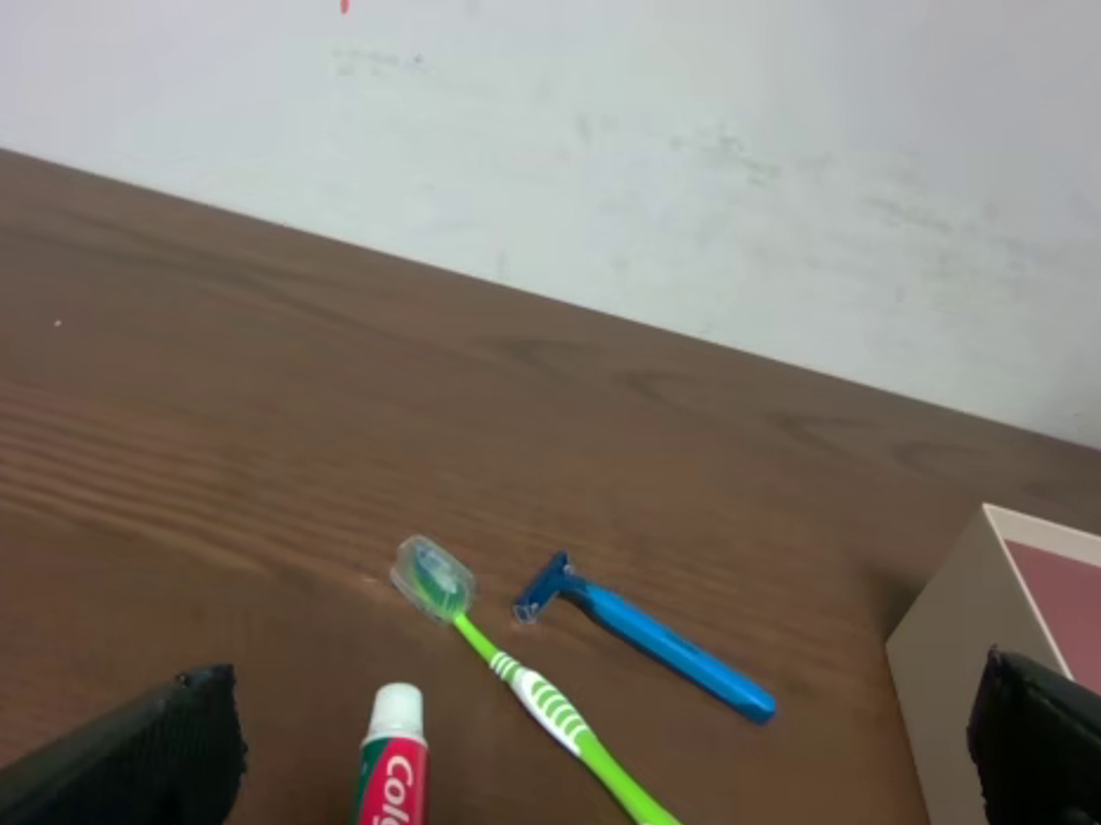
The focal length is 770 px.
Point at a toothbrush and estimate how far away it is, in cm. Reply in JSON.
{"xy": [431, 577], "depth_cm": 31.5}
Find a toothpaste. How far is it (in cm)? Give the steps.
Position in the image: (393, 748)
Edges: (362, 766), (426, 768)
Apparent span = √((426 − 362)² + (768 − 766)²) = 64 px
Actual span ≈ 1.9 cm
Depth = focal length × actual span ÷ apparent span = 770 × 1.9 ÷ 64 = 22.9 cm
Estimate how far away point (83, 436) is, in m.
0.350
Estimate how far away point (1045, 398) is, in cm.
64.1
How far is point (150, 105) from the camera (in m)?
0.556
